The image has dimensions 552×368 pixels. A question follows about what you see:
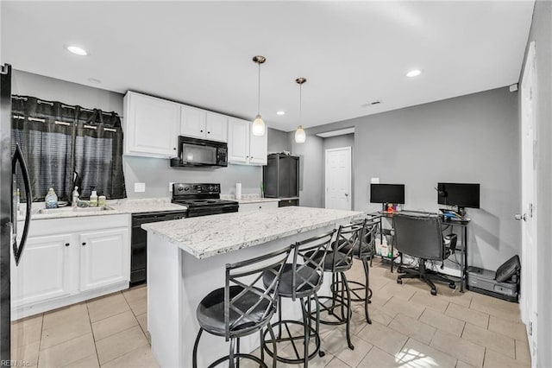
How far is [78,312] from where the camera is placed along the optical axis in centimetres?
233

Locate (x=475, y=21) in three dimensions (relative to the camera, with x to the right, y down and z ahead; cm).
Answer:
(149, -122, 181)

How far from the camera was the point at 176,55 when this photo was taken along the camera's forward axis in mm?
2316

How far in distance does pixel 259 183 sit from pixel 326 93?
94.4 inches

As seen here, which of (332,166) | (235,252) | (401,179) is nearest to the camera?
(235,252)

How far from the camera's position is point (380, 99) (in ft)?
11.4

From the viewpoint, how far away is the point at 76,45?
215 centimetres

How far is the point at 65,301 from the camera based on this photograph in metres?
2.44

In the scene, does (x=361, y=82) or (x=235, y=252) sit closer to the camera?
(x=235, y=252)

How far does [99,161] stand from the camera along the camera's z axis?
10.0ft

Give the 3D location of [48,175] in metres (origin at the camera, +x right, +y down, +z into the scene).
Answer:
(-2.55, -0.09, 2.71)

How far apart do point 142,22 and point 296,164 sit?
3.70m

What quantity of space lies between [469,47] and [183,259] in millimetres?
2890

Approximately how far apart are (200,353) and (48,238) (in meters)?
1.92

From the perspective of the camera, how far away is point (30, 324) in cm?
212

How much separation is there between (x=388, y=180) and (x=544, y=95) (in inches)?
112

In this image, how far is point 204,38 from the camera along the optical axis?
6.69 ft

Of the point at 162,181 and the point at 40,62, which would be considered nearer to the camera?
the point at 40,62

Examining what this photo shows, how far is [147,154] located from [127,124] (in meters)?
0.42

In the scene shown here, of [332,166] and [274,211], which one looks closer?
[274,211]

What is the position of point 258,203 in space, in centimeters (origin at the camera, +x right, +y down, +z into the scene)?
(-31, 34, 429)

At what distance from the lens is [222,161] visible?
13.0ft

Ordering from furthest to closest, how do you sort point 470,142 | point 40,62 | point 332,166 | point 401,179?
point 332,166 > point 401,179 > point 470,142 > point 40,62
